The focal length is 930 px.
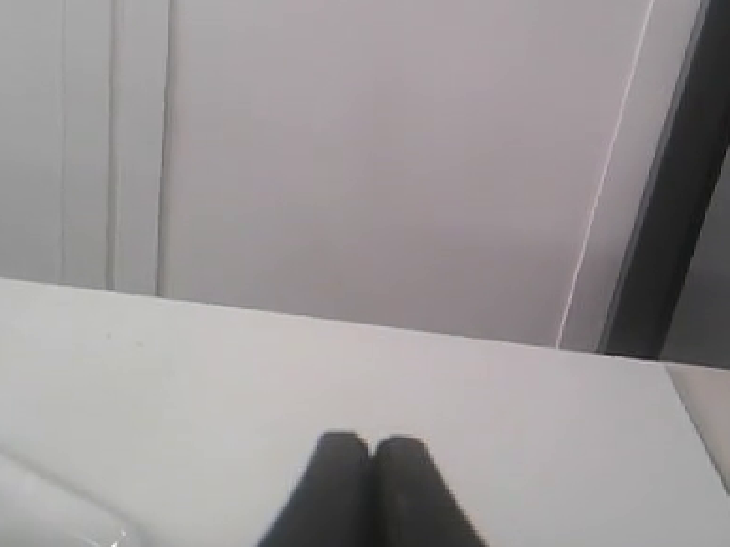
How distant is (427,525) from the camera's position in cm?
9.2

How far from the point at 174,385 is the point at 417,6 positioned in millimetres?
602

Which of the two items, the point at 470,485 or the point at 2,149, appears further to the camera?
the point at 2,149

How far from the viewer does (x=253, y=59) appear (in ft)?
3.63

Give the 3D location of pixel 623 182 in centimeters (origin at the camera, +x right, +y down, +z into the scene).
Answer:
(31.8, -11.3, 114.2)

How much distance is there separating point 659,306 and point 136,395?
736mm

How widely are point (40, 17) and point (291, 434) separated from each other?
2.341ft

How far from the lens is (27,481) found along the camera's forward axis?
53.9 cm

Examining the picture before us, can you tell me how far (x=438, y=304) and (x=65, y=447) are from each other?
71.2 cm

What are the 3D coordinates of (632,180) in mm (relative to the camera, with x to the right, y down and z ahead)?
(329, -115, 1140)

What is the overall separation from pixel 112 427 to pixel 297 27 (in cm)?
62.7

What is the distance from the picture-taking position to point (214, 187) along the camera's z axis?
117.9cm

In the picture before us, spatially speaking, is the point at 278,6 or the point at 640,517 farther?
the point at 278,6

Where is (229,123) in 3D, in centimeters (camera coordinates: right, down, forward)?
(-16.7, -18.5, 114.2)

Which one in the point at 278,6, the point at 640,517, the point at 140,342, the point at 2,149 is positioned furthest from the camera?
the point at 2,149

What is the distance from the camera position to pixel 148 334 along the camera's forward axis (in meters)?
0.71

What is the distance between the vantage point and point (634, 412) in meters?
0.70

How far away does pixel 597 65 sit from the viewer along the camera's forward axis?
3.550 feet

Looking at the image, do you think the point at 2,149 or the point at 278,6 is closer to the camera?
the point at 278,6

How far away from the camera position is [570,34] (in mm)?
1070

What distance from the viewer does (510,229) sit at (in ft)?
3.87

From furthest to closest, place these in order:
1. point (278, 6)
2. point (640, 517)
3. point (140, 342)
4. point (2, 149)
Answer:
point (2, 149)
point (278, 6)
point (140, 342)
point (640, 517)

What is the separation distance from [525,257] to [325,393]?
1.936ft
